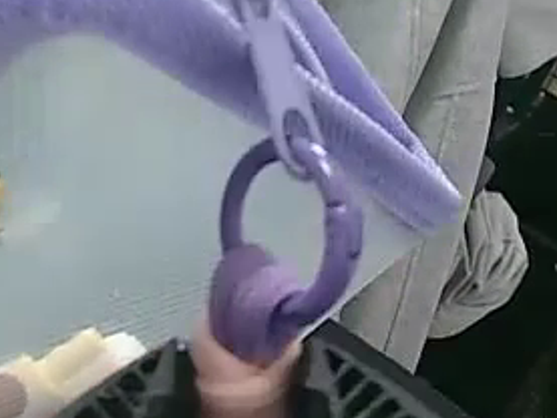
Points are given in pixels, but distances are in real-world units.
The distance from the spot at pixel (x=314, y=404) to the spot at pixel (x=163, y=364) is 2 centimeters.
The distance from the spot at pixel (x=362, y=17) to the spot at pixel (x=123, y=390) is 51 centimeters.
The depth at the spot at pixel (x=328, y=372) is 12 centimeters.
